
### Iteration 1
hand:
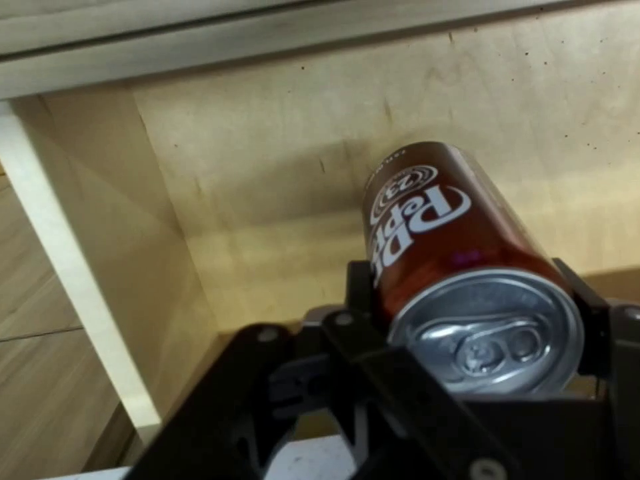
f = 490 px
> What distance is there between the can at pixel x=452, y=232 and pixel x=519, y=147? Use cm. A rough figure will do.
15
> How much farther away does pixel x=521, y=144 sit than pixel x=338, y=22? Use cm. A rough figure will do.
10

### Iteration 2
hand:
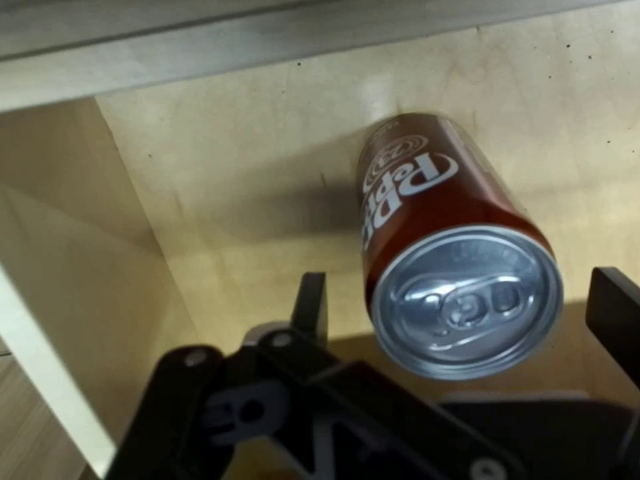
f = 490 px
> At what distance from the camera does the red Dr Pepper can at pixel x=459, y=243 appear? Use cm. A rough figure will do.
13
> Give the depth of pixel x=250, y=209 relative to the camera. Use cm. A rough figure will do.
24
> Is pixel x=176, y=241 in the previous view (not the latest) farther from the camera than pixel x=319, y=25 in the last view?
yes
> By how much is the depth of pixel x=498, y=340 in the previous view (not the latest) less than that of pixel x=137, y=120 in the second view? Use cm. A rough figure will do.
10
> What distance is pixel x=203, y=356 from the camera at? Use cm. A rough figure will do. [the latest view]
11
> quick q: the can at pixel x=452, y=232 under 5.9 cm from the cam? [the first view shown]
no
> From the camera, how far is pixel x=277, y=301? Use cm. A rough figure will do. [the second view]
26
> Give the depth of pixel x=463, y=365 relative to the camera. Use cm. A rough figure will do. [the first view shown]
13
